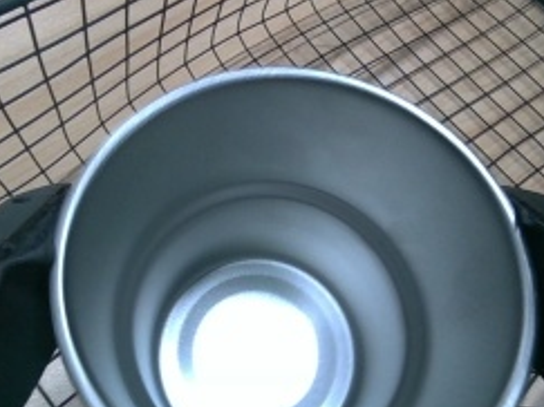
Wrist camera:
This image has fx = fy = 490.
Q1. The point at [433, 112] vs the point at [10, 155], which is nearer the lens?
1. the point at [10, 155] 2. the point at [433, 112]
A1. 1

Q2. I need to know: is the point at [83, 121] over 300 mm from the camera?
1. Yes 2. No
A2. 2

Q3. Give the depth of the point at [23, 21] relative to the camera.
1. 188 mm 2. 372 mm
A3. 1

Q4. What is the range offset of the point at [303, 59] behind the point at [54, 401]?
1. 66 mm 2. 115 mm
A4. 1

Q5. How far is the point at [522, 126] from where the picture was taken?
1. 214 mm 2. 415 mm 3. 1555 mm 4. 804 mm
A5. 1

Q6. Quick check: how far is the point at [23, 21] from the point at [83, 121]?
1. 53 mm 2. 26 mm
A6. 1

